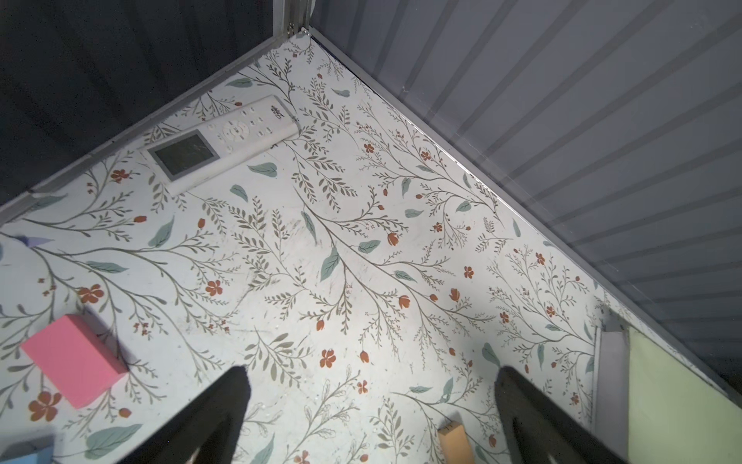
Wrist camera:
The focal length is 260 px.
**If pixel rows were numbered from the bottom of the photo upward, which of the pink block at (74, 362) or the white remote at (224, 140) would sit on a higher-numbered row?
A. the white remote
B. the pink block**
A

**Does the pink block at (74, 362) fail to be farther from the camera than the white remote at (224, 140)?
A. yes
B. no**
A

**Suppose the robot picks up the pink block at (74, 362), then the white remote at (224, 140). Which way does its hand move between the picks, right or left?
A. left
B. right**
B

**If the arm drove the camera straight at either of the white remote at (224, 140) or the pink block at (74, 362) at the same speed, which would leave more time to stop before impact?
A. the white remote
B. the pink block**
A

